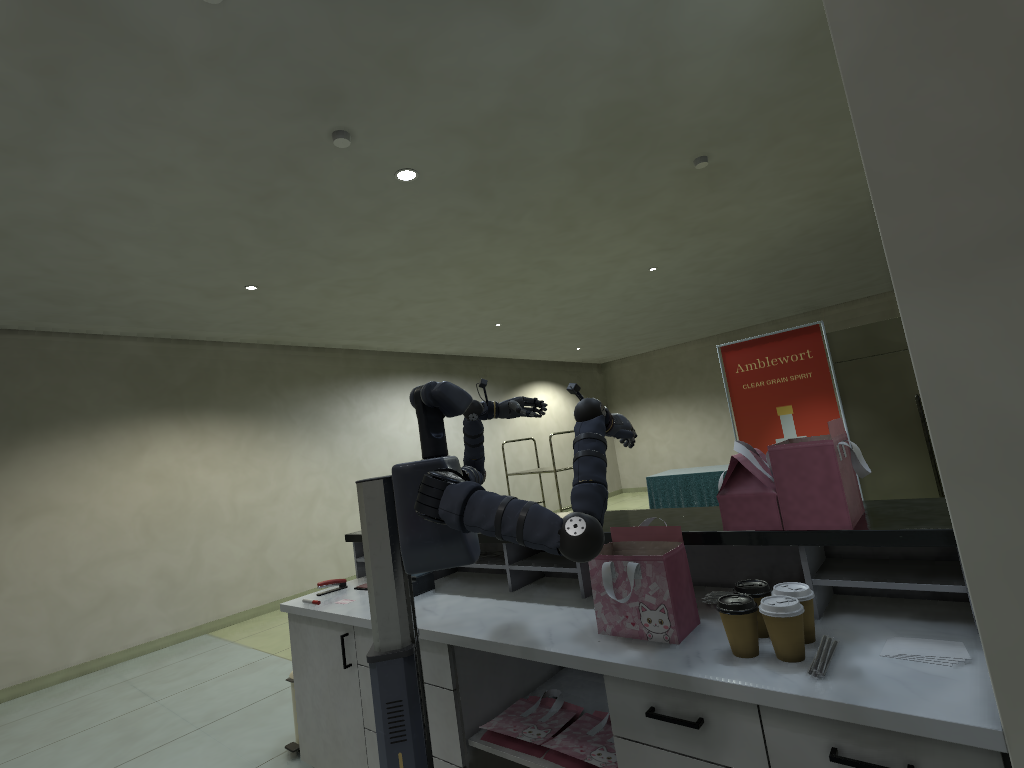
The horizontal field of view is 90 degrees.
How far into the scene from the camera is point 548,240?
423.4 cm

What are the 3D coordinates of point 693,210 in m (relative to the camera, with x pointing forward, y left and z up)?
(4.063, -1.437, 1.374)

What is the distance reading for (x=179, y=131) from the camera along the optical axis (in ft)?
7.676

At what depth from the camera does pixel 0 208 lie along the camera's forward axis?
2.713 metres

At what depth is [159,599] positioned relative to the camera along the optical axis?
4.846 m

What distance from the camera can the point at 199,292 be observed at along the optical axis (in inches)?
166.83

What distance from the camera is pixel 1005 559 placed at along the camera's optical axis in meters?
0.823

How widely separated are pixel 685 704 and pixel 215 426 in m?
5.608

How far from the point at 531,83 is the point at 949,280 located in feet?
6.674

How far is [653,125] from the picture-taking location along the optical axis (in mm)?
2839

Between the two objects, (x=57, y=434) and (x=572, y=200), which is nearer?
(x=572, y=200)

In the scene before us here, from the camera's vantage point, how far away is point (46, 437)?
4.465 m

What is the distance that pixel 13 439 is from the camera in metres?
4.307

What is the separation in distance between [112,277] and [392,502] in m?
3.700

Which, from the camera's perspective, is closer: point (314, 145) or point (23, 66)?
point (23, 66)

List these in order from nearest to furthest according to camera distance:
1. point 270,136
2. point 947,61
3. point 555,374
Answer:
point 947,61 < point 270,136 < point 555,374

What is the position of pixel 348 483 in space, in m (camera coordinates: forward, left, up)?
(6.546, 2.086, -1.269)

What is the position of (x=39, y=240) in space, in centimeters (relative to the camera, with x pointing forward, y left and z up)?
(308.2, 283.9, 86.2)

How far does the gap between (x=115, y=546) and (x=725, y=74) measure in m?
5.945

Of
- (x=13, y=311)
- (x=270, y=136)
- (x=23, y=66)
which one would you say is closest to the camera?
(x=23, y=66)

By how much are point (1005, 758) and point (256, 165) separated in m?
3.324

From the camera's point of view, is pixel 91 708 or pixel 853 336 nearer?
pixel 91 708

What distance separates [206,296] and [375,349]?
294.1cm
